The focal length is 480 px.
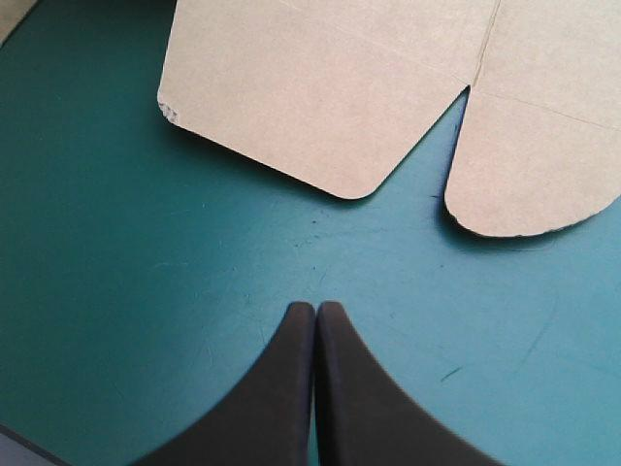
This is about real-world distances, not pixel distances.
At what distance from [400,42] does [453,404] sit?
0.647ft

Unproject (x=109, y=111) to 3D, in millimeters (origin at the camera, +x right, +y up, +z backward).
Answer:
(-113, 56, -273)

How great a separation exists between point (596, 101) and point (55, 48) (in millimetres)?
315

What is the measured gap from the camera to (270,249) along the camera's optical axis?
0.241 m

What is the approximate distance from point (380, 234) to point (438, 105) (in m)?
0.083

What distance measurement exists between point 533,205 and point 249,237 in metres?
0.145

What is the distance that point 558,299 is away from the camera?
232 mm

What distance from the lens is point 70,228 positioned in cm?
24.5

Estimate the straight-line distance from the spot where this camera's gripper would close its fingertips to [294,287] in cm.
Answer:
11.2

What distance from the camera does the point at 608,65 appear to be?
0.282 meters

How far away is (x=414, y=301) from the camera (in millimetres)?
231

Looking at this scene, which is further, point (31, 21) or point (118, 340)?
point (31, 21)

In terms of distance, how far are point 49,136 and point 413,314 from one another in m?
0.215

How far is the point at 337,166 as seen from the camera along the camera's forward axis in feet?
0.839

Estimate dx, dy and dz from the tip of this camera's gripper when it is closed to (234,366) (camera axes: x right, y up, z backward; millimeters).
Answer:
(-35, -39, -97)

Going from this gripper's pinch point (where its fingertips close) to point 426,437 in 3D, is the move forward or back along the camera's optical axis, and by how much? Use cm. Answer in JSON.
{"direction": "back", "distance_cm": 5.6}

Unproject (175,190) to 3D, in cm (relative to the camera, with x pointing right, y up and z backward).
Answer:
(-7.1, 1.0, -25.3)

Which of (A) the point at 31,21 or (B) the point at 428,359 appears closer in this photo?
(B) the point at 428,359

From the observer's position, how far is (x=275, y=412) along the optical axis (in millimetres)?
73

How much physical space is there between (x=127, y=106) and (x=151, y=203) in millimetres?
64

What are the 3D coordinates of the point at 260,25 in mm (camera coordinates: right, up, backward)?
(-28, 107, -278)

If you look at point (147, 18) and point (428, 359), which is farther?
point (147, 18)

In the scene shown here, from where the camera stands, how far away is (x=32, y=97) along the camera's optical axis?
0.276m

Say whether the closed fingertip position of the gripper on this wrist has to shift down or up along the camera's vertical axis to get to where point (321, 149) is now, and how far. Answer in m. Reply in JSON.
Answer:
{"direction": "up", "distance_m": 0.065}

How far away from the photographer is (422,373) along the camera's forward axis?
0.219 m
